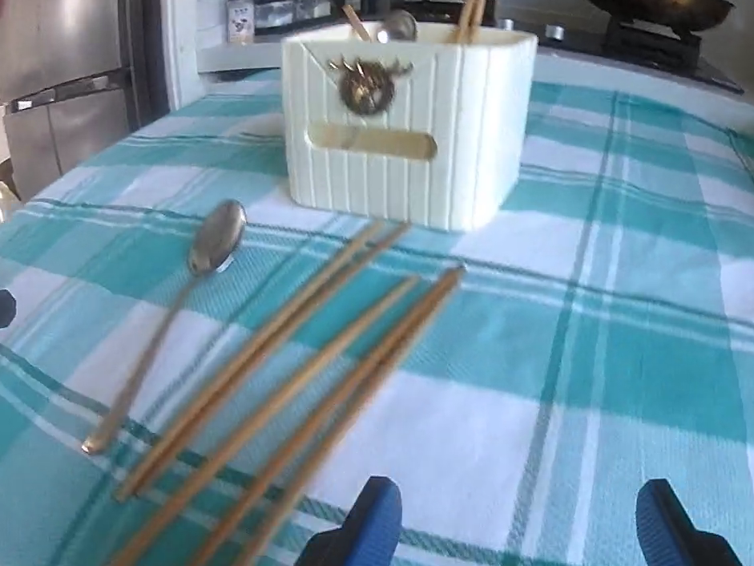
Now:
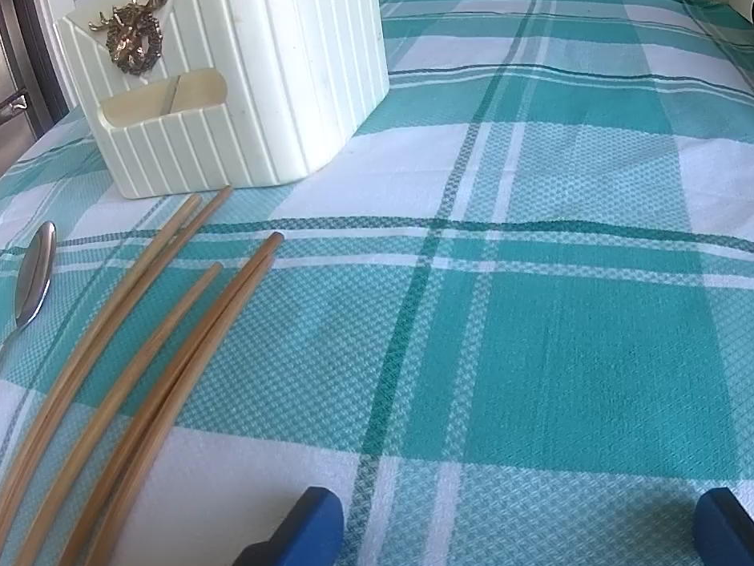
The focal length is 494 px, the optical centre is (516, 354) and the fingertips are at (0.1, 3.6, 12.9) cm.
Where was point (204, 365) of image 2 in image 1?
[420, 337]
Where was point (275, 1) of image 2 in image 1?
[488, 103]
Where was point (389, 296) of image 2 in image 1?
[547, 321]
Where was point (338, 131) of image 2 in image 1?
[493, 205]
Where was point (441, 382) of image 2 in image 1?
[585, 373]
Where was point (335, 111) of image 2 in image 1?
[495, 190]
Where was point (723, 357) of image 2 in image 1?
[740, 385]
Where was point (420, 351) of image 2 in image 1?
[570, 355]
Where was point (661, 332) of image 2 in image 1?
[705, 367]
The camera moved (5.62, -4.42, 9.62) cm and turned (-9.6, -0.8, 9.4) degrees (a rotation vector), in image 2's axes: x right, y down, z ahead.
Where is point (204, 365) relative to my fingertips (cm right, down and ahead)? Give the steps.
In image 1: (420, 337)
Lens distortion: too large to triangulate
Estimated depth ≈ 14.1 cm
Right of the camera ≈ -10.4 cm
Down from the camera ≈ 0.4 cm
Offset = (right, down, depth) - fingertips = (-10.4, 0.4, 14.1) - (0.1, 3.6, 12.9) = (-10.5, -3.2, 1.2) cm
Between the fingers? no
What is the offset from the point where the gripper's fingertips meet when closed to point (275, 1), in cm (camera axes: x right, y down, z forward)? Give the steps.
In image 1: (488, 103)
Lens distortion: too large to triangulate
Estimated depth ≈ 14.2 cm
Right of the camera ≈ -9.7 cm
Down from the camera ≈ -14.2 cm
Offset = (right, down, depth) - fingertips = (-9.7, -14.2, 14.2) - (0.1, 3.6, 12.9) = (-9.8, -17.8, 1.3) cm
Between the fingers? no
